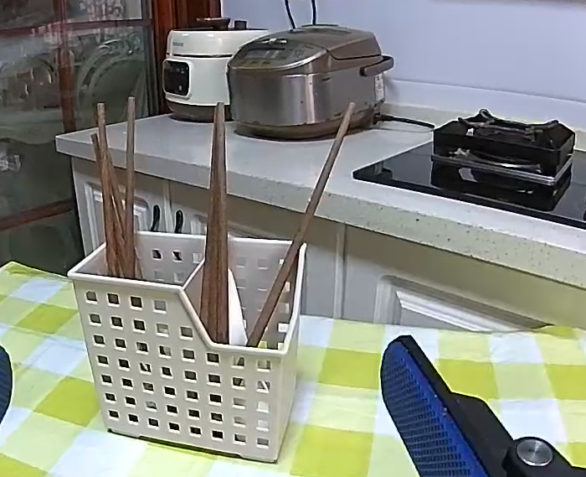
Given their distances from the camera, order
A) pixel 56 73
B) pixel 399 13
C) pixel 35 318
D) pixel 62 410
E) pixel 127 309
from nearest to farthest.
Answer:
pixel 127 309, pixel 62 410, pixel 35 318, pixel 399 13, pixel 56 73

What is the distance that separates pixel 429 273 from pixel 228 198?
0.357 metres

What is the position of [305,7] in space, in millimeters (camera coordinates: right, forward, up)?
(50, 1286, 611)

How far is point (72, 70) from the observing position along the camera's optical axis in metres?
1.282

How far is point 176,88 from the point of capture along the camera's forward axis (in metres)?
1.191

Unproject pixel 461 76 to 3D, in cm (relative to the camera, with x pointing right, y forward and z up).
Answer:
(39.5, 109.6, 35.6)

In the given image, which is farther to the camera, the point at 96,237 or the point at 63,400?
the point at 96,237

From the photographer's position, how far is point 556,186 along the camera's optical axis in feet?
2.245

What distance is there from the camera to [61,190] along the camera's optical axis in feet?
4.440

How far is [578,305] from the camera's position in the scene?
519mm

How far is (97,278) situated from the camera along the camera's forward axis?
31.6 cm

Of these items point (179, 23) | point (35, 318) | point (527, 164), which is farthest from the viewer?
point (179, 23)

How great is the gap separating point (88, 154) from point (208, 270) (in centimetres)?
82.1

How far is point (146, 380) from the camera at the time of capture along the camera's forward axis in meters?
0.348

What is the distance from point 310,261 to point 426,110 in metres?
0.587

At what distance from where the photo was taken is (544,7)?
918 millimetres

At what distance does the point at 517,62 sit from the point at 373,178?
21.99 inches

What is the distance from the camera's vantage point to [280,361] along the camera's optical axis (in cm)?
32.0

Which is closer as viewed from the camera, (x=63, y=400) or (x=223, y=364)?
(x=223, y=364)

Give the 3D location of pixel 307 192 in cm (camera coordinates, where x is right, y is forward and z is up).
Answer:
(2.0, 70.3, 6.2)

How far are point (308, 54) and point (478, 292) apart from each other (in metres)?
0.553

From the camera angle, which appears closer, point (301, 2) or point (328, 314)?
point (328, 314)

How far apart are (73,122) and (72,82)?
11.5 centimetres
